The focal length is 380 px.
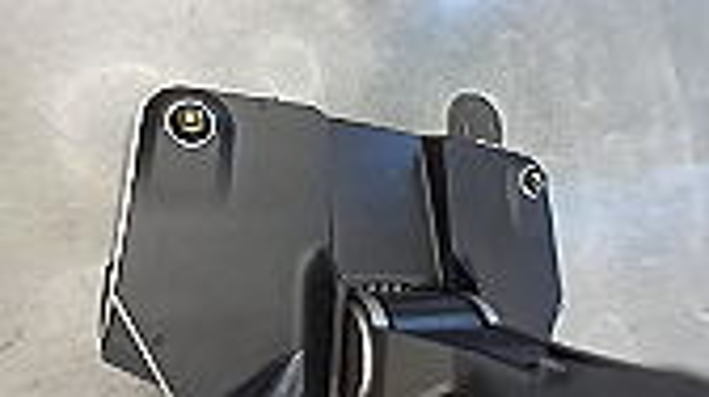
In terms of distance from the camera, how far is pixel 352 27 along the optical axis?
34.96 inches

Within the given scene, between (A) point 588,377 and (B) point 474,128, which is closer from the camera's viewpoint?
(A) point 588,377

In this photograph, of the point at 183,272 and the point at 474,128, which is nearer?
the point at 183,272

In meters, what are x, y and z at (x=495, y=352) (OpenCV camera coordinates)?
(0.123, 0.134, 0.332)

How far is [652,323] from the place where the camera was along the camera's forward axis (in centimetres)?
124.7

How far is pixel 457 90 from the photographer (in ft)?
3.283

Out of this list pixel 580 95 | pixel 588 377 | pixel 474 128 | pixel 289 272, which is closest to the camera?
pixel 588 377

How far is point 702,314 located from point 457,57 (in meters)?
1.316

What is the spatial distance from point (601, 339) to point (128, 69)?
138.5 cm

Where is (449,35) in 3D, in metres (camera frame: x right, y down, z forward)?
(0.250, -0.428, 1.006)

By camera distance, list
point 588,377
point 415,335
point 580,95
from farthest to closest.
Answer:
point 580,95 > point 415,335 > point 588,377

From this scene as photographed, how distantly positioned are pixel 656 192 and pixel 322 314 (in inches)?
56.10

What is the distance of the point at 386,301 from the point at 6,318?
60.9 cm

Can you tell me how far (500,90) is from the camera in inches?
41.99

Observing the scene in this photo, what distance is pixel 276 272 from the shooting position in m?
0.441

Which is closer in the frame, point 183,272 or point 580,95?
point 183,272

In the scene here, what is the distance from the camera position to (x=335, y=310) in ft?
1.398

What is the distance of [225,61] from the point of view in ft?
2.488

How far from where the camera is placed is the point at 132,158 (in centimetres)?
40.8

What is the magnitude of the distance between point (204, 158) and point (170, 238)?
0.315 feet

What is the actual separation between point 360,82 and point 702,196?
4.835ft

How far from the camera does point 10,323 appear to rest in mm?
598

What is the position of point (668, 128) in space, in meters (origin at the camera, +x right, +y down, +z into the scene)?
(1.163, -0.259, 1.414)
